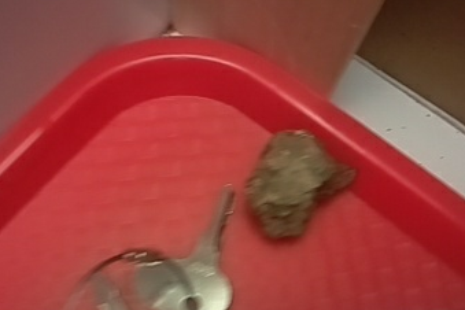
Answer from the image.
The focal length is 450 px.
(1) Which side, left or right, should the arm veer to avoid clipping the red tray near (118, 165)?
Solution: right
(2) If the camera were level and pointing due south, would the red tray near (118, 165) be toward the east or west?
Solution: east
